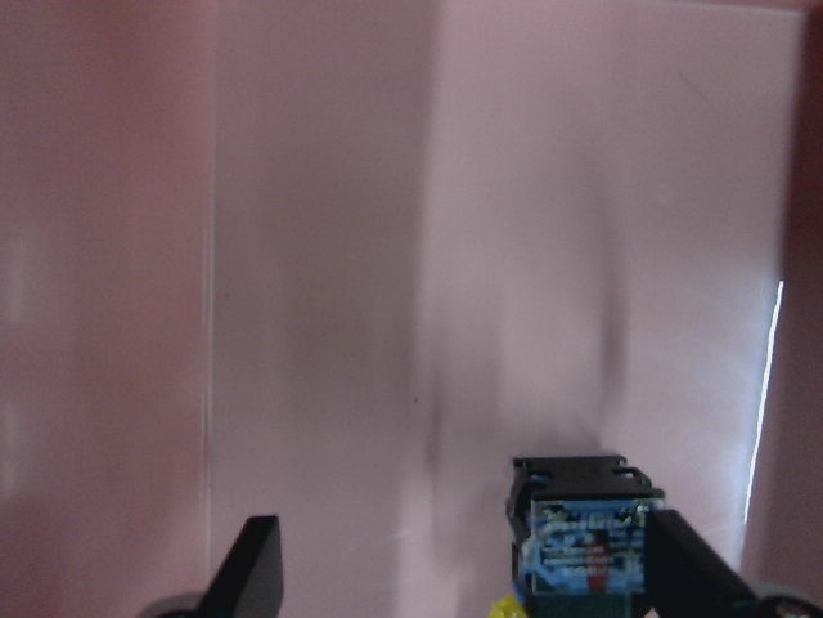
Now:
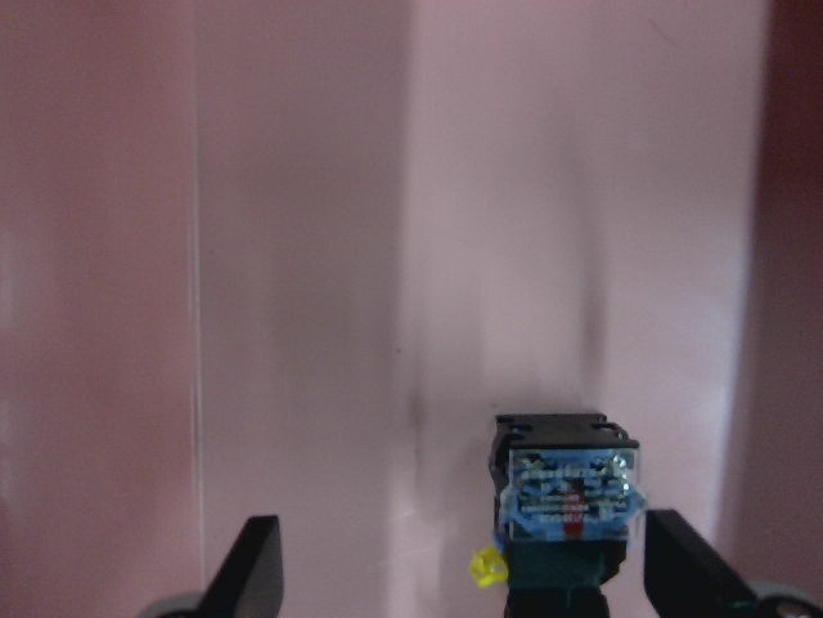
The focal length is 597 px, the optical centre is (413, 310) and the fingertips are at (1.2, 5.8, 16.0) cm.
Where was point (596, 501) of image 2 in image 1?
[620, 553]
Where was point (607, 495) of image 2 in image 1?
[632, 546]
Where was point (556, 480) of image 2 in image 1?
[579, 532]
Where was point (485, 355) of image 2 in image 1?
[502, 393]
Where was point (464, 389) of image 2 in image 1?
[481, 427]
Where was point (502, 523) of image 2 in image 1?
[522, 573]
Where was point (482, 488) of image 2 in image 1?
[499, 528]
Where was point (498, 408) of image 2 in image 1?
[515, 449]
